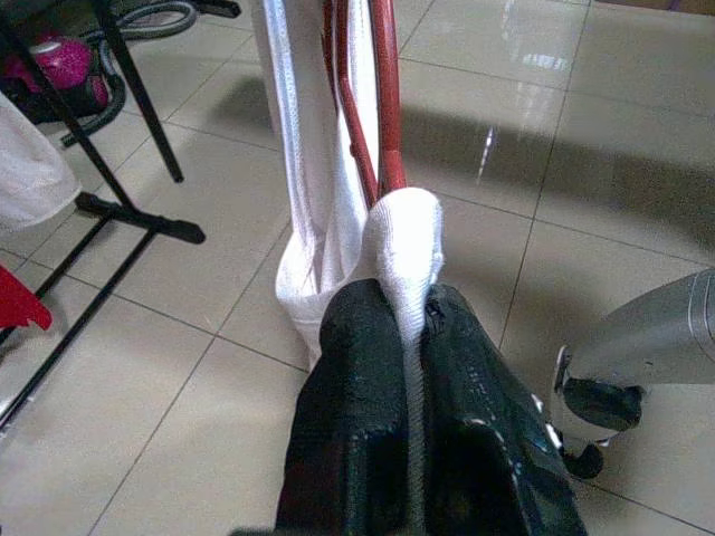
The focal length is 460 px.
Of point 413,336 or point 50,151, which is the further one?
point 50,151

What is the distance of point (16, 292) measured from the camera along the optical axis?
2.537 ft

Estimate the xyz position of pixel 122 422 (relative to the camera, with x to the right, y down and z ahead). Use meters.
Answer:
(-0.453, 0.286, 0.849)

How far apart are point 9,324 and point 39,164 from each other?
30.8 centimetres

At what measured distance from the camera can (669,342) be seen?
1.370 ft

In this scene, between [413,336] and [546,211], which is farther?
[546,211]

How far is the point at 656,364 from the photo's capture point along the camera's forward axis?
44.5cm

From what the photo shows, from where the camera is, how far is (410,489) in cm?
6.9

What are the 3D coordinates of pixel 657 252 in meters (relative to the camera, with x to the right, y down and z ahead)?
(0.679, -0.042, 1.033)

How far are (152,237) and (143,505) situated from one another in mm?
592

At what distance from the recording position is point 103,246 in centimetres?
108.5

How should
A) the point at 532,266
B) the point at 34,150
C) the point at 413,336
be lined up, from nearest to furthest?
the point at 413,336, the point at 34,150, the point at 532,266

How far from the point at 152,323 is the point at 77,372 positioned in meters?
0.166

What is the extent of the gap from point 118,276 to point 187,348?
26.3 cm

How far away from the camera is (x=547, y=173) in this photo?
118.6 centimetres

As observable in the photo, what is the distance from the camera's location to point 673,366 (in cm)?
43.0

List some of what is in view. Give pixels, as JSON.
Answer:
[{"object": "red hanger bar", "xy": [385, 102]}]

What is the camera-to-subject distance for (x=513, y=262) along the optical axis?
1.034m
